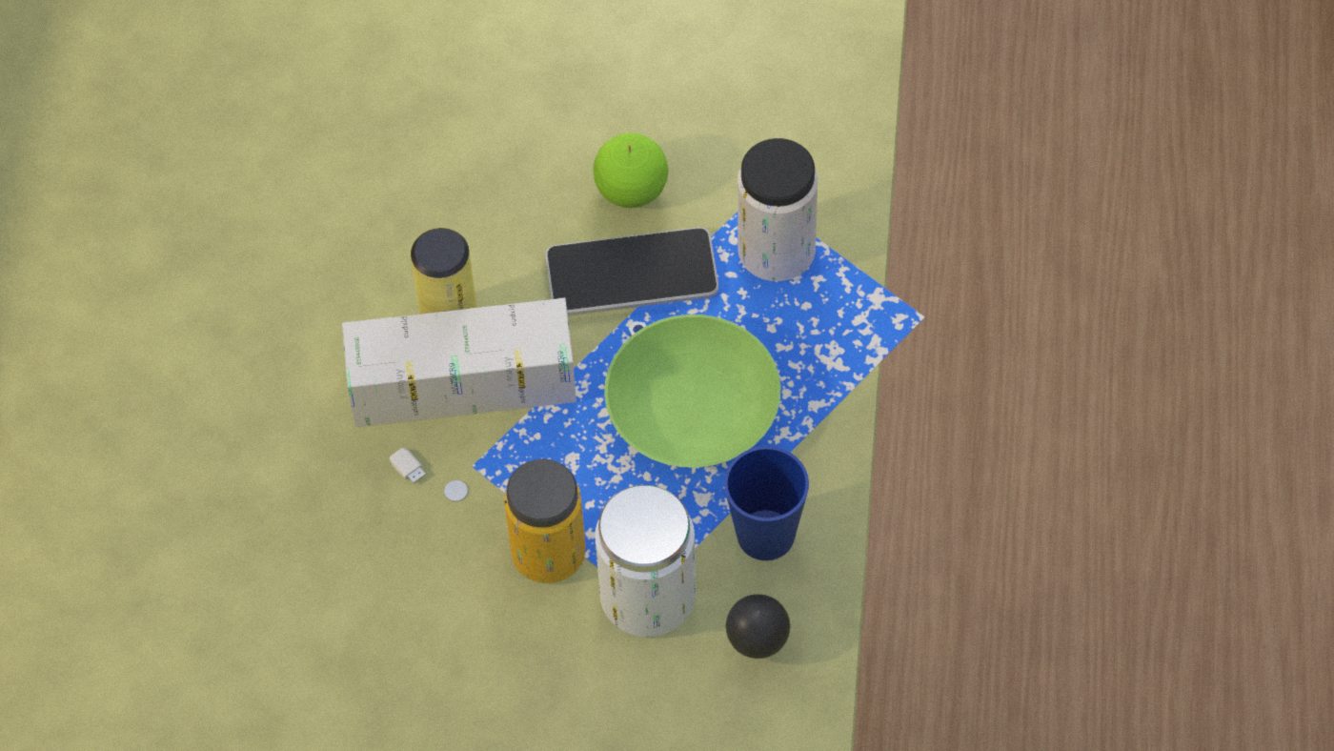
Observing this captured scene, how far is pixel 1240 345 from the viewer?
3996 millimetres

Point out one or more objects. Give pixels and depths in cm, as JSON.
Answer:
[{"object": "phone", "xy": [633, 271], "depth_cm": 317.5}, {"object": "bowl", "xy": [692, 391], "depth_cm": 311.3}]

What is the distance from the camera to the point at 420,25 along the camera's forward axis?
3.333 meters

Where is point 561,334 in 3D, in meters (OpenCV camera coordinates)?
(-0.095, -0.037, 3.064)

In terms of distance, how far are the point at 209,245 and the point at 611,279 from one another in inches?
15.18

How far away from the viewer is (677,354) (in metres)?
3.128

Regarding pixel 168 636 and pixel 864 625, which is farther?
pixel 864 625

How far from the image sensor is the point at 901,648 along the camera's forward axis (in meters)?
3.807

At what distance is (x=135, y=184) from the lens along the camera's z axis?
324.5 centimetres

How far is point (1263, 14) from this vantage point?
4234 millimetres

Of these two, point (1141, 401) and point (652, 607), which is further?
point (1141, 401)

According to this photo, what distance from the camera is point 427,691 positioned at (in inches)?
117.01

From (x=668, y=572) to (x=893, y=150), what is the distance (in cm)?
56.7

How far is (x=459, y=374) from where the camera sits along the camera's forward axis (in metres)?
3.046

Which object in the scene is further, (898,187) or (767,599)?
(898,187)

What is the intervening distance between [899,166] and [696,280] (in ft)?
3.318

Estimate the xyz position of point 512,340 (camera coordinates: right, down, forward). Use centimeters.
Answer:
(-14.0, -3.2, 306.2)

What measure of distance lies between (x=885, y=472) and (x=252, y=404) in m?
1.025
